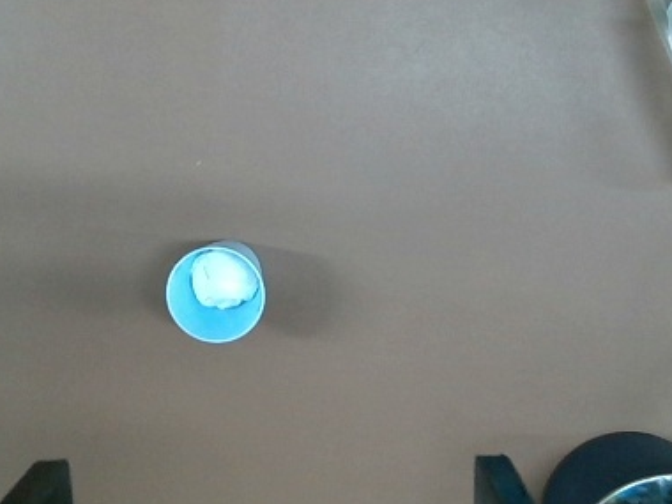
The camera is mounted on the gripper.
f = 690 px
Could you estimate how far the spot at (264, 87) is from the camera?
57 cm

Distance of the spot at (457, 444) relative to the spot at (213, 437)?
23 cm

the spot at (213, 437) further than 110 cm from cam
no

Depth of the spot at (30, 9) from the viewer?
56 cm

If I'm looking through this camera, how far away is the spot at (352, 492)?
65 cm

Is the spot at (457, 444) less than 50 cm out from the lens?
no

